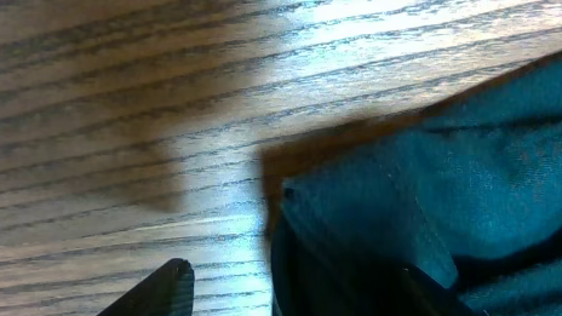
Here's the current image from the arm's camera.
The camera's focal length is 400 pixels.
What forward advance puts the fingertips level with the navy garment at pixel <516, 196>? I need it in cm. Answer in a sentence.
The remaining forward travel before the fingers are even with the navy garment at pixel <516, 196> is 2.6 centimetres.

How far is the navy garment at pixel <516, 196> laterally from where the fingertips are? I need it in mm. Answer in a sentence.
I need to move sideways to line up with the navy garment at pixel <516, 196>, and the move is 66 millimetres right.

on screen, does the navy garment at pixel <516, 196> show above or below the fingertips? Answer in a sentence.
In the picture, the navy garment at pixel <516, 196> is above the fingertips.

